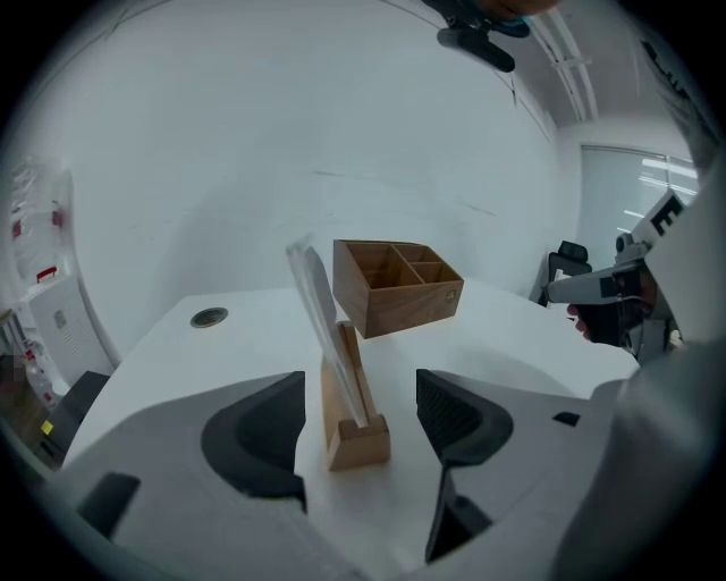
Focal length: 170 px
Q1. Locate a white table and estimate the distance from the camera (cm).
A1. column 511, row 330, 26.4cm

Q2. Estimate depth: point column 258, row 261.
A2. Maybe 46.7cm.

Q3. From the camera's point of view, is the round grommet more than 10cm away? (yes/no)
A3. yes

